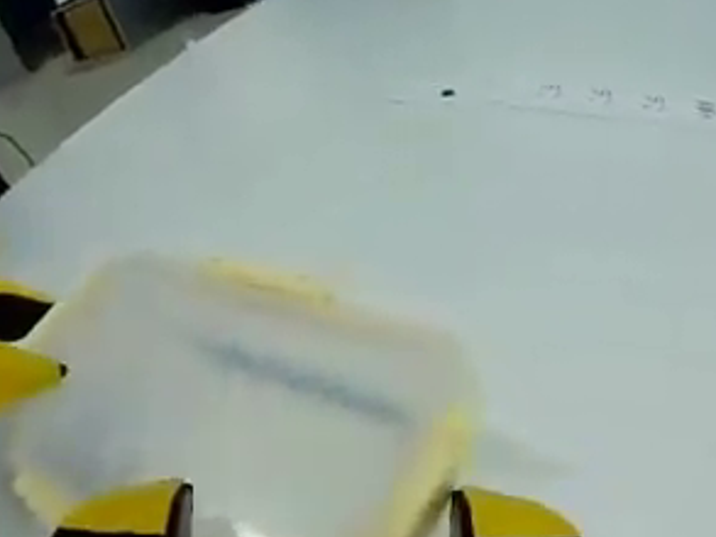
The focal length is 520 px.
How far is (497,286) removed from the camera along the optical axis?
0.25 meters

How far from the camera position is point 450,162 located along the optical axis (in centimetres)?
33.0

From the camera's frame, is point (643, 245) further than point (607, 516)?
Yes

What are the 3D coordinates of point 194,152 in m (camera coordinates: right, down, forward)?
(-0.144, -0.102, 0.430)

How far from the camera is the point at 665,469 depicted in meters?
0.16

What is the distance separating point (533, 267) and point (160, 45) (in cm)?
417.8

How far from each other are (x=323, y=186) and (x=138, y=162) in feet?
0.72

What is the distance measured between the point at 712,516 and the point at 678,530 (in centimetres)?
1.5

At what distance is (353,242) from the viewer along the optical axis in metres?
0.29

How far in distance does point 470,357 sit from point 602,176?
0.495 feet

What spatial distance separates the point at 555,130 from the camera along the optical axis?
0.33 metres

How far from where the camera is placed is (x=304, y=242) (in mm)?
304

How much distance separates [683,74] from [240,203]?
380 mm

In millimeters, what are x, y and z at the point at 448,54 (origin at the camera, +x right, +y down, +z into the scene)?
(90, -204, 459)

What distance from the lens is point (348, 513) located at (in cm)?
16.8

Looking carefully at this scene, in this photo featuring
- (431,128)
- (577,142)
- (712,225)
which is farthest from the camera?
(431,128)

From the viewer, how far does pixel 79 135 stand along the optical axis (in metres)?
0.57

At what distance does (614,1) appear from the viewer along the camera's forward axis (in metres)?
0.49

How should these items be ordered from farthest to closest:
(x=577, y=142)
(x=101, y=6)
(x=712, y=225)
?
(x=101, y=6) > (x=577, y=142) > (x=712, y=225)

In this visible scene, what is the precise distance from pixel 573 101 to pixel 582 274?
18.0cm

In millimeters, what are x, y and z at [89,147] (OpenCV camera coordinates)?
(-309, -138, 523)

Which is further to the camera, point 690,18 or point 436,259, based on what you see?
point 690,18

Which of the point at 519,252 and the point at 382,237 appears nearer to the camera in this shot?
the point at 519,252
